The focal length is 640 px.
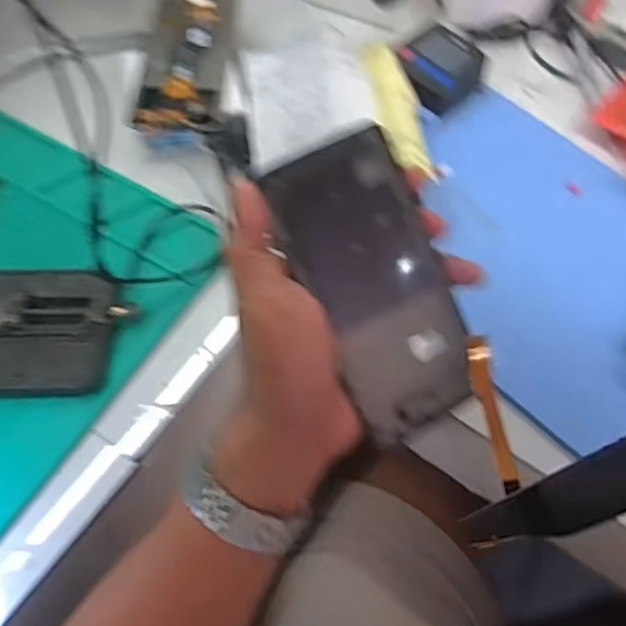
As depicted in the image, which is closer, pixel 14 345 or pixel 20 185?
pixel 14 345

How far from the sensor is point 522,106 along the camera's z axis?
55.5 cm

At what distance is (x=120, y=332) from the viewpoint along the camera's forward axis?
456 millimetres

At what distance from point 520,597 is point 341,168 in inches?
37.06

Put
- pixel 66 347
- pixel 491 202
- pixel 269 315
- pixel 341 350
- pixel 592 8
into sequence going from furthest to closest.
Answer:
pixel 592 8 > pixel 491 202 > pixel 66 347 > pixel 341 350 > pixel 269 315

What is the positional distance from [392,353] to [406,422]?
4.0cm

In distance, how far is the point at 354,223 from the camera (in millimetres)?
321

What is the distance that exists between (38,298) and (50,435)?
0.091 meters

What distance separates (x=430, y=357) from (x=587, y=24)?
414 mm

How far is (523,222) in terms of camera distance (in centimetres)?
48.2

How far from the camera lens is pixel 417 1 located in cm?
58.2

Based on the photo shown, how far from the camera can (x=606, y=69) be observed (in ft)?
1.845

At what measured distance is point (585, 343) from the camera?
43.8cm

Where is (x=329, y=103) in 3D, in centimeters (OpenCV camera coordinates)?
(1.5, -16.3, 49.4)

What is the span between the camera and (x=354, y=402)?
33.3cm

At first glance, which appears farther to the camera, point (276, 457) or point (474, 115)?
point (474, 115)

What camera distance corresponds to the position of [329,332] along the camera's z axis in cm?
31.9

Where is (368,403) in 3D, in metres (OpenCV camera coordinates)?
(0.031, 0.047, 0.336)

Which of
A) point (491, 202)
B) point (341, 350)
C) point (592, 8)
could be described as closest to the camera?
point (341, 350)

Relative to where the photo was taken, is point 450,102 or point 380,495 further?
point 380,495

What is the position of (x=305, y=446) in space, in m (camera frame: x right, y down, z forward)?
(-0.002, 0.067, 0.330)

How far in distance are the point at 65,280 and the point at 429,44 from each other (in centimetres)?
35.1

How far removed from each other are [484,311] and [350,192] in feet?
0.646
